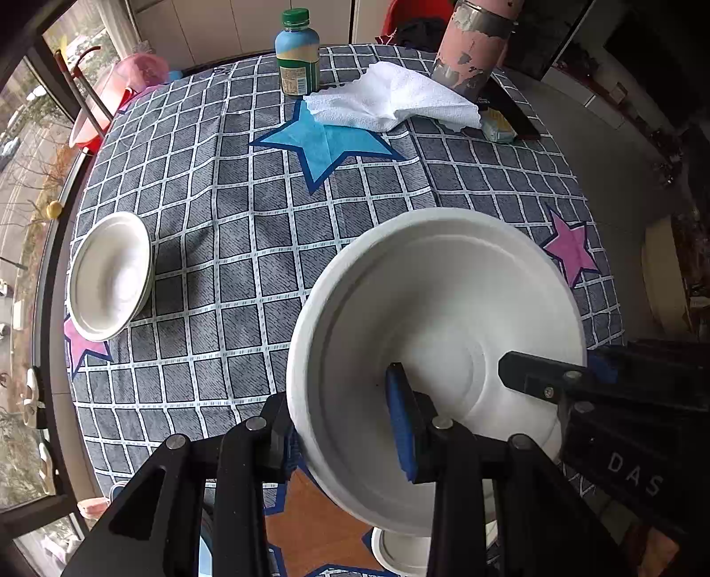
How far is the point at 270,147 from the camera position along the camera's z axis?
25.5 centimetres

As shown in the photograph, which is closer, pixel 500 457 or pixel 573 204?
pixel 500 457

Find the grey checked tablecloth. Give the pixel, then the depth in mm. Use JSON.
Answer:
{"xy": [248, 231], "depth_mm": 236}

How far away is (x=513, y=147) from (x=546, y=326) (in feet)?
1.059

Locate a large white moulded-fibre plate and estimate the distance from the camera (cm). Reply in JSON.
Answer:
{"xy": [443, 337], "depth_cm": 12.8}

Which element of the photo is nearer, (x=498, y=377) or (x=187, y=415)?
(x=498, y=377)

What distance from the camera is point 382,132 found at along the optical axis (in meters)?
0.270

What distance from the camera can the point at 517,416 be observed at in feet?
0.364

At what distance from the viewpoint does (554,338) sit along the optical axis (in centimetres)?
10.7

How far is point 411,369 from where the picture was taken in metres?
0.125

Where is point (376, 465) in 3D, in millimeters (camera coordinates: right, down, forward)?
(11, 71, 101)

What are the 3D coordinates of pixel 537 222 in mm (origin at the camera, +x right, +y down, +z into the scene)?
(231, -96, 269)

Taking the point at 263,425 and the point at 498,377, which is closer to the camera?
the point at 263,425

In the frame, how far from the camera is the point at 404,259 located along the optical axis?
0.362 ft

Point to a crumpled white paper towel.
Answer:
(395, 101)

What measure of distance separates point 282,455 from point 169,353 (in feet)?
0.672

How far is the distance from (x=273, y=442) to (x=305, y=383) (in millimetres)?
23

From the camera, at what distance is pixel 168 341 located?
21.1 cm

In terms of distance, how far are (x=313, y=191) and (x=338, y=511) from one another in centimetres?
30.7

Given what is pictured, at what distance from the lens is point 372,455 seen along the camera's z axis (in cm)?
10.4

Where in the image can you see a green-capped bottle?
[297, 53]
